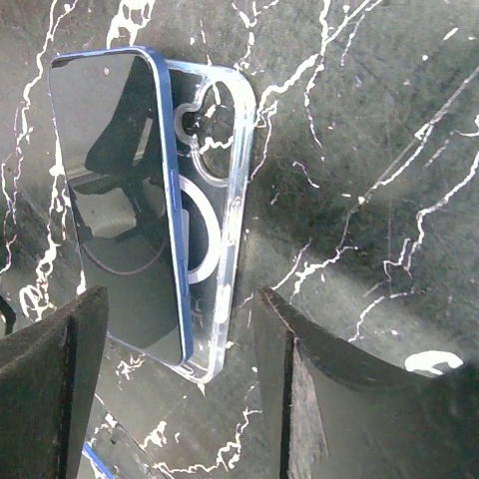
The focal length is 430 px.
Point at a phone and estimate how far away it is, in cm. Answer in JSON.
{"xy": [110, 84], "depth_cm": 17.5}
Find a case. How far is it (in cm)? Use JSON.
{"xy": [213, 137], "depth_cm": 18.1}
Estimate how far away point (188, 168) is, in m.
0.193
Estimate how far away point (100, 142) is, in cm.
19.2
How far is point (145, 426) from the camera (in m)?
0.289
